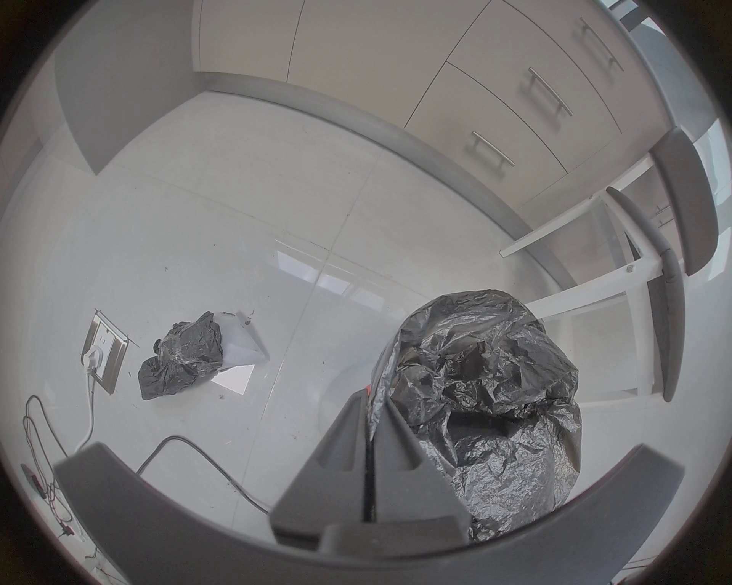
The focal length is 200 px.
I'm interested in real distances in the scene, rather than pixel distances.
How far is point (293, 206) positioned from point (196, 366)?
34.6 cm

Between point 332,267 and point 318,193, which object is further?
point 318,193

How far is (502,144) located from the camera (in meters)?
0.384

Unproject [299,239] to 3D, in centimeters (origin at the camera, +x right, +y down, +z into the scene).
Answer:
(-13.2, -10.4, 37.2)

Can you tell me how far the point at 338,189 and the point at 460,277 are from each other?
15.36 inches

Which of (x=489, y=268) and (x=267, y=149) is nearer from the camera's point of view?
(x=267, y=149)

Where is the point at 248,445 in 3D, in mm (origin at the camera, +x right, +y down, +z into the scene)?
(-188, 246, 235)

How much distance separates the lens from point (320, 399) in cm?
30.0

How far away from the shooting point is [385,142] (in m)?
0.549

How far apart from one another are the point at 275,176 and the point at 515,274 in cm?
82.4

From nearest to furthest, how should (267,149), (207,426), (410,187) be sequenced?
1. (207,426)
2. (267,149)
3. (410,187)

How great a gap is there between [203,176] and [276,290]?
0.343 meters

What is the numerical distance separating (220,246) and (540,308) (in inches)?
23.37

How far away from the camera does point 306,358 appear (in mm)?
314

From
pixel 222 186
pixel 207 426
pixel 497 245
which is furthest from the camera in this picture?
pixel 497 245

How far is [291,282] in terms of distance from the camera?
13.48 inches

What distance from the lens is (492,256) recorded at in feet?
1.942

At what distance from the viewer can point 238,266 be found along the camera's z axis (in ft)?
1.036

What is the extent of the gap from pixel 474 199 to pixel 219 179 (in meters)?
0.792

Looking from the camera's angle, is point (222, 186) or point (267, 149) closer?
point (222, 186)

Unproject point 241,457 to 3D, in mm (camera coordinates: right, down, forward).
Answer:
(-199, 266, 224)

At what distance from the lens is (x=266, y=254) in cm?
34.0

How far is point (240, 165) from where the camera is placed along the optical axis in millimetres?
372
